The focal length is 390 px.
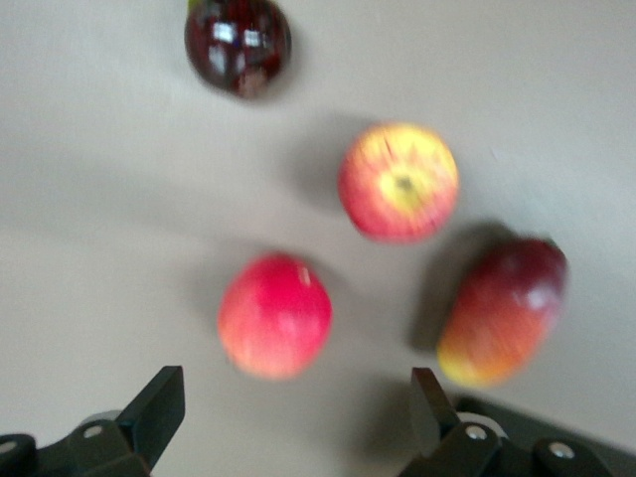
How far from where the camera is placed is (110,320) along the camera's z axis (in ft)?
1.000

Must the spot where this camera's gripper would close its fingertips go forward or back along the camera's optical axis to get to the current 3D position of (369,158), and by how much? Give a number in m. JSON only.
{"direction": "forward", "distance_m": 0.052}

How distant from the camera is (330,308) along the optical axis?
0.259 m

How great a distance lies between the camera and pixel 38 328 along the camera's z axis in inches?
11.98

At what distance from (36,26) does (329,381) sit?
330mm

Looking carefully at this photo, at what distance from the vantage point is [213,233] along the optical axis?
288 millimetres

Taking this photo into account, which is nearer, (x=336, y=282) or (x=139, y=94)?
(x=139, y=94)

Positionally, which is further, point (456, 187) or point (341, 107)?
point (341, 107)

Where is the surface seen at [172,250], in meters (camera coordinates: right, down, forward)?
(-0.113, 0.006, 0.291)

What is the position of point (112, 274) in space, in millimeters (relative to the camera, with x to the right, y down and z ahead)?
(-160, 25, 294)

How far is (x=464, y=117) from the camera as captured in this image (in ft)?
0.886

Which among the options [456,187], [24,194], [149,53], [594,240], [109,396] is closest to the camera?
[456,187]

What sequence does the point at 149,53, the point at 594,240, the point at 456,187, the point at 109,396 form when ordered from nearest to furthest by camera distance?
1. the point at 456,187
2. the point at 149,53
3. the point at 594,240
4. the point at 109,396

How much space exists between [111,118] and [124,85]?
0.95 inches

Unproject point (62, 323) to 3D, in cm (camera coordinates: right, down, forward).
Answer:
(-20.6, 6.4, 30.4)

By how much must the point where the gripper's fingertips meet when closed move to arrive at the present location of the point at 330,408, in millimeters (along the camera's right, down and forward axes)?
(18, 83, 172)

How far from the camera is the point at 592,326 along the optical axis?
1.058 ft

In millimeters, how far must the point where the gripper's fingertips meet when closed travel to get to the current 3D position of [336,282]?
144

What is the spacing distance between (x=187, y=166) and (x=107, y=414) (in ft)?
0.751

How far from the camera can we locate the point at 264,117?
0.266m

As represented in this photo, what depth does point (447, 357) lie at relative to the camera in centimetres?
28.6

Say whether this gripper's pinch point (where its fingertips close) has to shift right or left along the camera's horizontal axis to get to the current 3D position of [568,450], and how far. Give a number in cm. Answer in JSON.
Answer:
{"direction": "right", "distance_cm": 7.1}

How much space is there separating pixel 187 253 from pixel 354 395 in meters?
0.184

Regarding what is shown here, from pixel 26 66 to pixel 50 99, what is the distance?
2.3 cm

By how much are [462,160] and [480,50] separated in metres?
0.073

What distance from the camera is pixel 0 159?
268 millimetres
